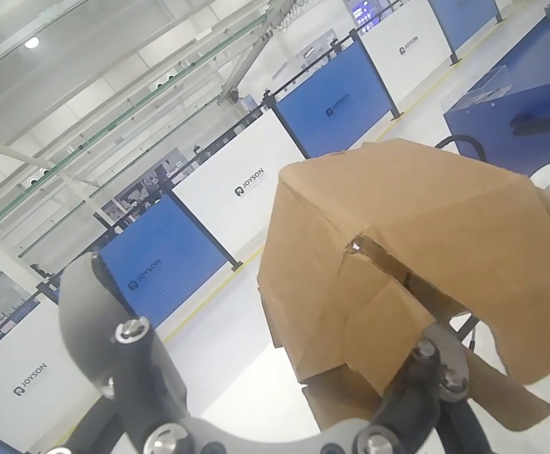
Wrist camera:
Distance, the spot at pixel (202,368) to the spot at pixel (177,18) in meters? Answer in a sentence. The distance is about 5.07 metres.
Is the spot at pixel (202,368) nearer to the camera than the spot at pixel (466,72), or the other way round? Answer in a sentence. That would be the spot at pixel (202,368).
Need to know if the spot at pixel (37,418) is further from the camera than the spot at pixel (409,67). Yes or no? No.
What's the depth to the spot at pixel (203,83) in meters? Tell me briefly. 5.41 metres.
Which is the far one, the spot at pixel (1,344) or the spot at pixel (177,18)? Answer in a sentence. It would be the spot at pixel (177,18).
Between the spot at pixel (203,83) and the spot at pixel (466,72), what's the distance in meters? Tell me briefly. Roughly 4.16 metres.
